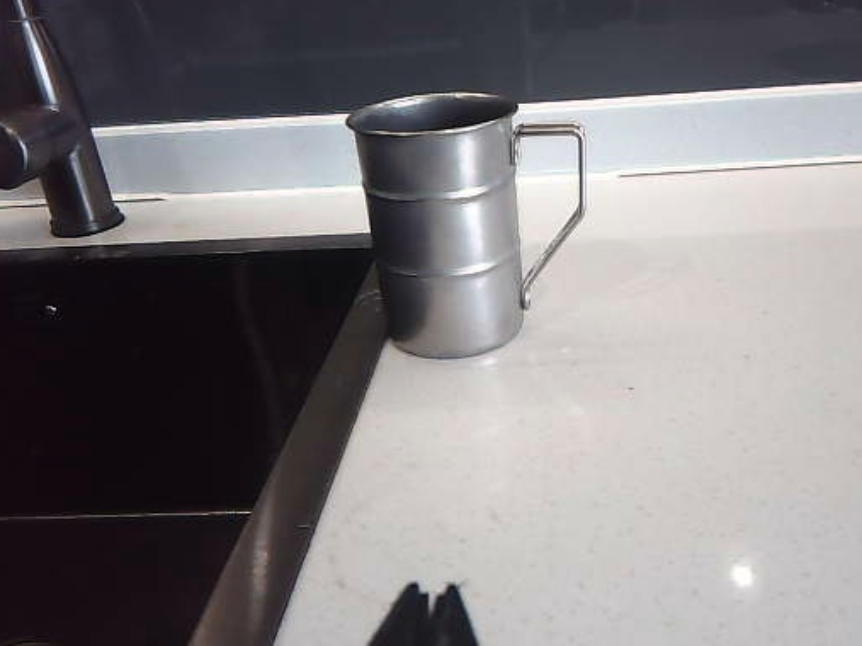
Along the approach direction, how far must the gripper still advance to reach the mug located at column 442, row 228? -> 232 mm
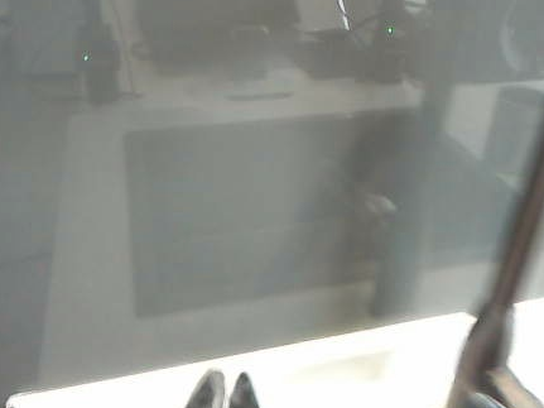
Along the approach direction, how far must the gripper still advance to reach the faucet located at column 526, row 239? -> 208 mm
